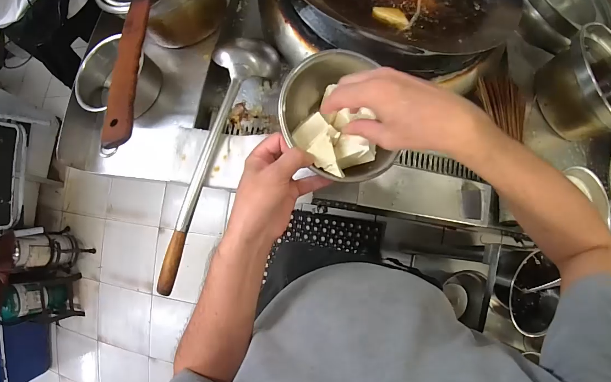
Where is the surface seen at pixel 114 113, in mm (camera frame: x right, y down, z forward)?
(-196, -86, 304)

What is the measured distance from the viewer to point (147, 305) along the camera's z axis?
1.279 metres

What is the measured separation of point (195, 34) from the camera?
1.890 feet

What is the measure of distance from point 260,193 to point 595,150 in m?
0.811

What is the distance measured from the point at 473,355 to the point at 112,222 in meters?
1.451

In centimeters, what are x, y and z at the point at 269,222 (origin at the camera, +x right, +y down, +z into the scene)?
(-3.7, 3.2, 34.2)

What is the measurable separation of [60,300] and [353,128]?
1.471m

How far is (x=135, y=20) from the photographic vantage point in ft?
1.198

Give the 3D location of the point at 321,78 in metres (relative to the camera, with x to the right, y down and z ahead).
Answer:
(0.021, -0.143, 0.412)

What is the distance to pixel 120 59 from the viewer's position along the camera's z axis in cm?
33.8

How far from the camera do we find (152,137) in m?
0.573

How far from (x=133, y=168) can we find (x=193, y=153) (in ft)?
0.435

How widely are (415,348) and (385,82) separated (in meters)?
0.230

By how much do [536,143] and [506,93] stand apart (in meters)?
0.141

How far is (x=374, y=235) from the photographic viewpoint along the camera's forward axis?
4.310 ft

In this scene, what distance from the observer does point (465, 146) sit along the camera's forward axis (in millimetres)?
272

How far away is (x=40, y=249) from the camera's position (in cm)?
100.5

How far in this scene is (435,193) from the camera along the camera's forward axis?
57.1 cm
